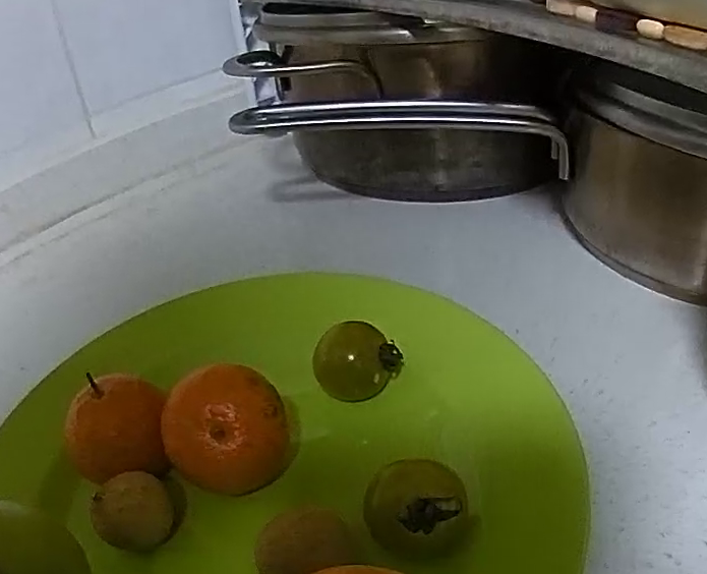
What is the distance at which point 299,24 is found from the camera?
0.326 m

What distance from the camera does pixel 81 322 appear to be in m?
0.315

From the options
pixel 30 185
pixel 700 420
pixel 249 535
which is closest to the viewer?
pixel 249 535

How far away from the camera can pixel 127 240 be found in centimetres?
38.2

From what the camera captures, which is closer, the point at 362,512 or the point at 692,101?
the point at 362,512

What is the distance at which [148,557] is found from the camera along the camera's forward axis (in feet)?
0.602

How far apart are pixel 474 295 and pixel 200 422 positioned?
0.148 metres

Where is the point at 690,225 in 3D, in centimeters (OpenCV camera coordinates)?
(14.7, -3.5, 25.0)

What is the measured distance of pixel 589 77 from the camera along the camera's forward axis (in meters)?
0.272

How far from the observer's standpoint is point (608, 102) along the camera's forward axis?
0.256 m

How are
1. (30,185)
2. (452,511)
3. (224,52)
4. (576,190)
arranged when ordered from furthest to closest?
(224,52) > (30,185) > (576,190) > (452,511)

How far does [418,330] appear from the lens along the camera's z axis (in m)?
0.243

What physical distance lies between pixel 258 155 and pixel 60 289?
0.596ft

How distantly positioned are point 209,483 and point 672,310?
0.216 metres

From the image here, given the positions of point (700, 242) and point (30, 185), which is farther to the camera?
point (30, 185)

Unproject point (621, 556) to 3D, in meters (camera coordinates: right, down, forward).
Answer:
(0.084, 0.080, 0.169)

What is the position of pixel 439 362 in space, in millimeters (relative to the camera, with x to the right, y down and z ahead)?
(32, 28, 229)

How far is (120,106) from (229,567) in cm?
37.2

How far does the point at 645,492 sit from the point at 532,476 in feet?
0.151

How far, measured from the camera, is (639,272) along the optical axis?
279 millimetres

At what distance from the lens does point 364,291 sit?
0.865 ft

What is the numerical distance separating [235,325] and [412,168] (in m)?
0.146

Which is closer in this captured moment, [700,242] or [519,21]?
[519,21]
